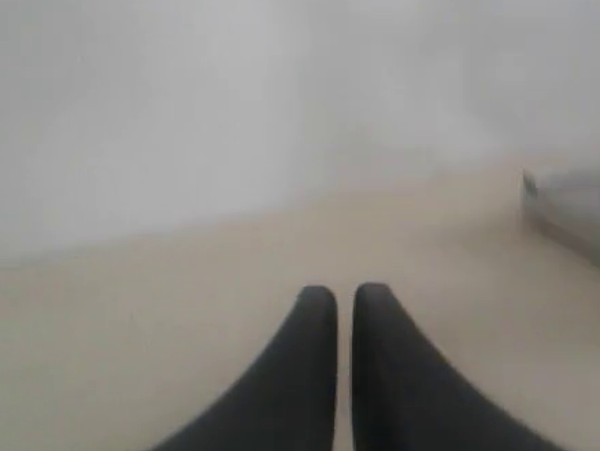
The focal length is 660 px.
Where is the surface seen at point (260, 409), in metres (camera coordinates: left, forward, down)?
(0.005, 0.083, 0.022)

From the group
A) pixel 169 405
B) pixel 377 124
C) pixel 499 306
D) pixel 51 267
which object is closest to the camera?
pixel 169 405

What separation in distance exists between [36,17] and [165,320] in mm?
284

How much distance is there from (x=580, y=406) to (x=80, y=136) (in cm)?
48.2

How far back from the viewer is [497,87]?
735 mm

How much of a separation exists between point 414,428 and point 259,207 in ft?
2.113

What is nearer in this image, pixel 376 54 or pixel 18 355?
pixel 18 355

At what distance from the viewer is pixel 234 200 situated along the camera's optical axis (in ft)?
2.312

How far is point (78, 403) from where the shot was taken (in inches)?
18.23

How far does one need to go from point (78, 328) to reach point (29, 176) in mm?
173

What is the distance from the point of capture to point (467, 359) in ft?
1.470

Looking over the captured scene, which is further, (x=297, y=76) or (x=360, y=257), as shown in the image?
(x=297, y=76)

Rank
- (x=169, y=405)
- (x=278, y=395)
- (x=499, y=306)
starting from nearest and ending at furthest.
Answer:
(x=278, y=395) < (x=169, y=405) < (x=499, y=306)

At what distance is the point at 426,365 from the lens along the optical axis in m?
0.092

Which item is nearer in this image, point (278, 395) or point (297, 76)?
point (278, 395)

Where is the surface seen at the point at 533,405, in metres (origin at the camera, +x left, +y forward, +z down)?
(-0.142, 0.404, 0.109)

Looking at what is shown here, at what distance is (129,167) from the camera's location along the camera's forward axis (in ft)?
2.161

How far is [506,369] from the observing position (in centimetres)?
43.6

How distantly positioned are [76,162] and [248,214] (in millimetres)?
179

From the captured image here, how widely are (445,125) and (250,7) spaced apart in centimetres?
26.1

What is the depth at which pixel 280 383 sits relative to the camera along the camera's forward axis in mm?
89

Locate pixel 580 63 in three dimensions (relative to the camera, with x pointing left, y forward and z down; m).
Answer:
(-0.330, 0.752, -0.190)

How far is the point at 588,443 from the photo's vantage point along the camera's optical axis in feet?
1.217
